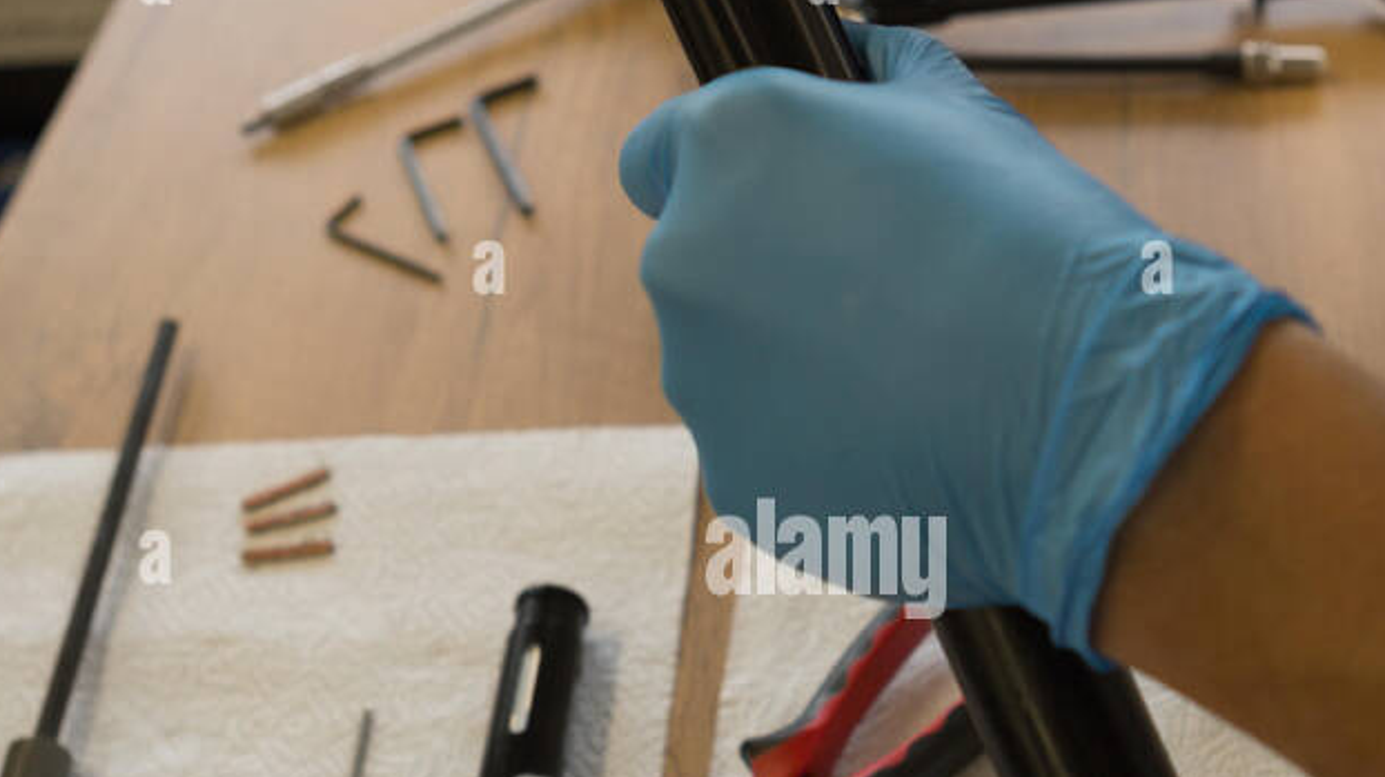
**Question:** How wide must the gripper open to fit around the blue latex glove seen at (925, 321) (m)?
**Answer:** 0.093

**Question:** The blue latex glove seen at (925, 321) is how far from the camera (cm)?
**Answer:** 46.0

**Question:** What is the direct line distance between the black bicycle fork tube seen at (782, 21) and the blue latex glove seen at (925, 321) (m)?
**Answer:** 0.081

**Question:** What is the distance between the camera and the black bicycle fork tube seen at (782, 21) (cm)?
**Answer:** 48.8

